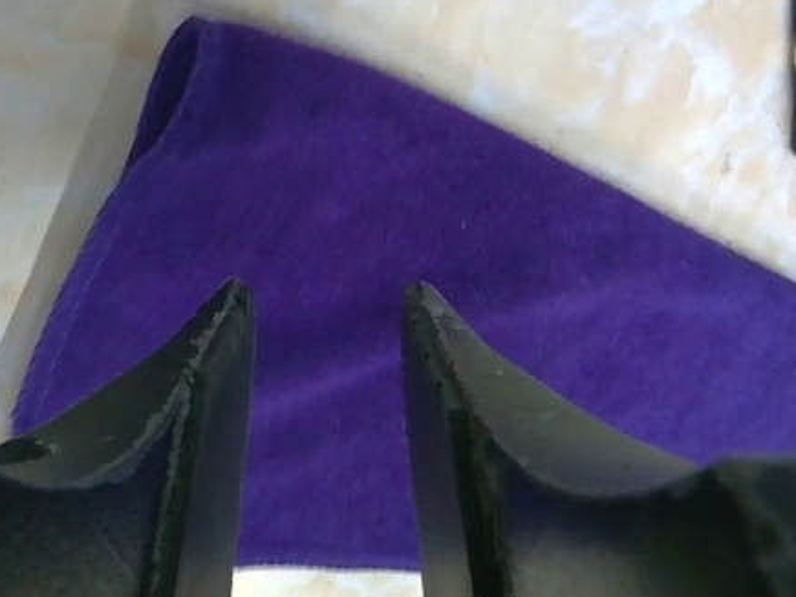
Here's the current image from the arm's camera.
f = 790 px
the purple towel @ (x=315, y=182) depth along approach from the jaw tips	0.045 metres
